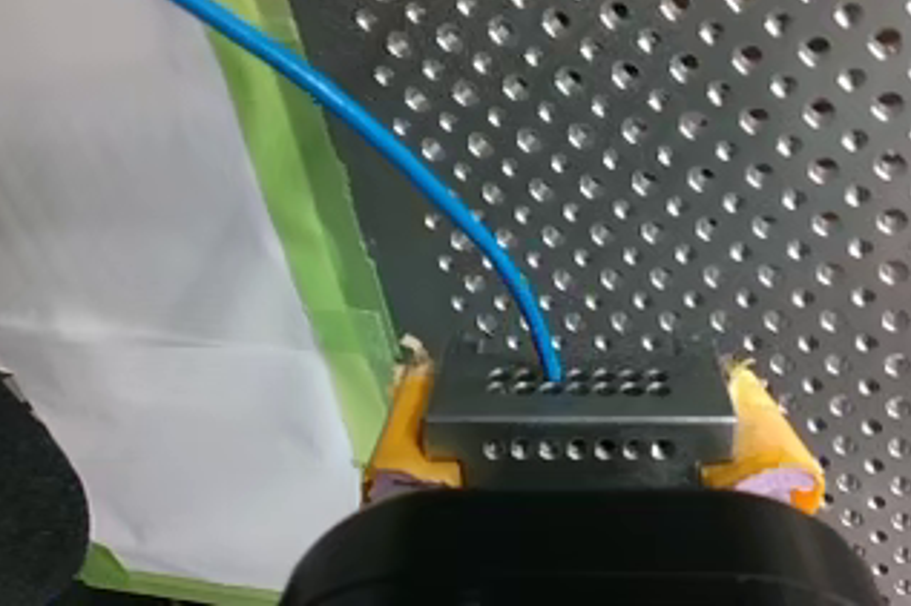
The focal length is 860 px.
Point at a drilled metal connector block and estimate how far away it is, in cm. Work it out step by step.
Pixel: (622, 426)
Edge pixels: (426, 414), (734, 418)
Span in pixels = √((734 - 426)² + (418 - 414)²) = 308 px
Physical span ≈ 3.9 cm
Distance from the camera = focal length × physical span / span in pixels = 860 × 3.9 / 308 = 10.9 cm
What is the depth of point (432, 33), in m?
0.301
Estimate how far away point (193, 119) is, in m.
0.360
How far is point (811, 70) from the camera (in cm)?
26.8
